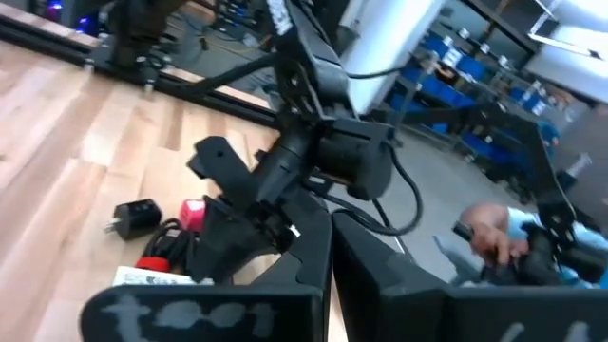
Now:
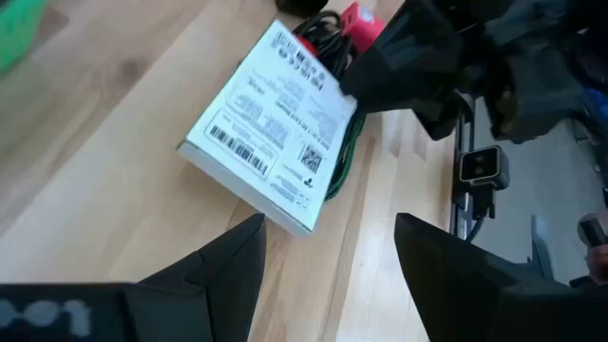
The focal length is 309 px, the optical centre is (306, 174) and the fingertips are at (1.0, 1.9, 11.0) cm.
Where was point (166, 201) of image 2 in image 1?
out of view
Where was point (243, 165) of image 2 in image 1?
out of view
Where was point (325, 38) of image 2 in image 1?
[170, 244]
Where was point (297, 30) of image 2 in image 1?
[147, 250]
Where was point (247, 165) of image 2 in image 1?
out of view
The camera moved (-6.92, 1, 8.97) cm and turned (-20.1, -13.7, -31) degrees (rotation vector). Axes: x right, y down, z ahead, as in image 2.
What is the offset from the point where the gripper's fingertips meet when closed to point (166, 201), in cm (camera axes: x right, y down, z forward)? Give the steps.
In image 1: out of view, so can't triangulate
Estimated depth ≈ 17.5 cm
Right of the camera = (x - centre x) × depth / focal length = (166 - 306) × 17.5 / 309 = -7.9 cm
Down from the camera = (y - centre y) × depth / focal length = (201 - 174) × 17.5 / 309 = 1.5 cm
Offset = (right, down, depth) - fingertips = (-7.9, 1.5, 17.5) - (1.0, 1.9, 11.0) = (-8.9, -0.4, 6.5) cm
Would the fingertips close on that exact spot? no
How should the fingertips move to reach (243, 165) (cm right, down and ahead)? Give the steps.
In image 1: out of view, so can't triangulate
Estimated depth ≈ 16.4 cm
Right of the camera = (x - centre x) × depth / focal length = (243 - 306) × 16.4 / 309 = -3.3 cm
Down from the camera = (y - centre y) × depth / focal length = (165 - 174) × 16.4 / 309 = -0.5 cm
Offset = (right, down, depth) - fingertips = (-3.3, -0.5, 16.4) - (1.0, 1.9, 11.0) = (-4.3, -2.4, 5.4) cm
Would the fingertips close on that exact spot? no
